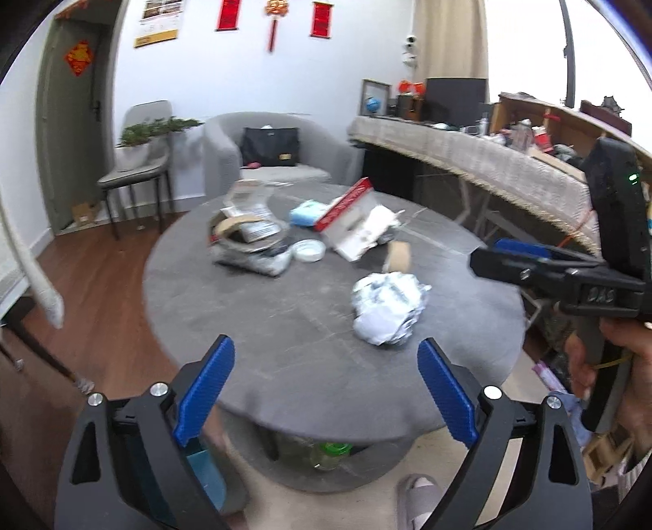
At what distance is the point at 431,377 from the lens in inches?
3.81

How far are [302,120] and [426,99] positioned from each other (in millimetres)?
949

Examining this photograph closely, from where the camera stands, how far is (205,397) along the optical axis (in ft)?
0.257

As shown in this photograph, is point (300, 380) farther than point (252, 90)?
No

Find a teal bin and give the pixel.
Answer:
(204, 473)

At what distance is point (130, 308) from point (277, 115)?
1305mm

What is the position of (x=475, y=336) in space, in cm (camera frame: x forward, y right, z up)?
(19.2, 13.8, -6.1)

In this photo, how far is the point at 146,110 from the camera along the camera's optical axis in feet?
3.388

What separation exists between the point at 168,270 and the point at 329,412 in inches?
8.11

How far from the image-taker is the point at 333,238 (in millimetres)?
281

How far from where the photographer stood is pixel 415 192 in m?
1.746

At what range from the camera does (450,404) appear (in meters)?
0.076

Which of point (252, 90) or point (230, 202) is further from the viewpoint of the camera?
point (252, 90)

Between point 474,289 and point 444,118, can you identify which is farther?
point 444,118

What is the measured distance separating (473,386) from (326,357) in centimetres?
11.0

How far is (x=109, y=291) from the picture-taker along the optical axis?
839mm

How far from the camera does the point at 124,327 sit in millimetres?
715

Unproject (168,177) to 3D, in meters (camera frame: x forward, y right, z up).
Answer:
(1.314, -1.009, 0.601)
